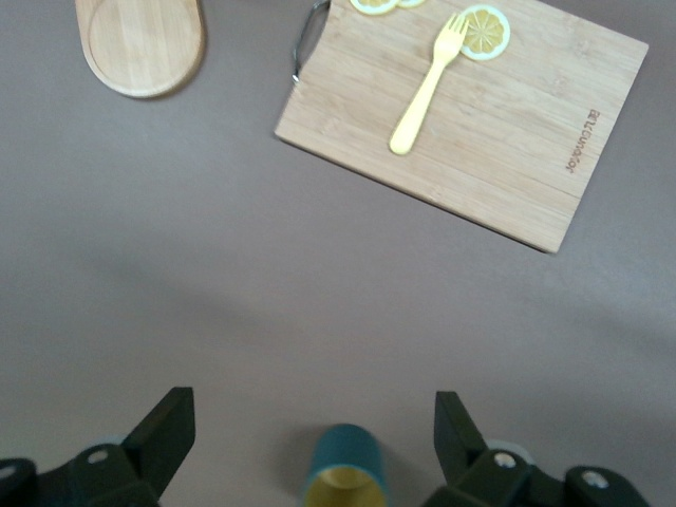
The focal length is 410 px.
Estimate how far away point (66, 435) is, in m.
0.473
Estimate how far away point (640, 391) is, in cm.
44.3
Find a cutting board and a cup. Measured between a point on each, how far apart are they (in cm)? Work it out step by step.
Cutting board: at (514, 132), depth ~ 43.2 cm
Cup: at (345, 477), depth ~ 45.9 cm
Difference across the image ~ 42.1 cm
Depth difference = 45.9 - 43.2 = 2.7 cm
Straight-line distance = sqrt(difference across the image**2 + depth difference**2) = sqrt(42.1**2 + 2.7**2) = 42.2 cm
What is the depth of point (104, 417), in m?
0.471
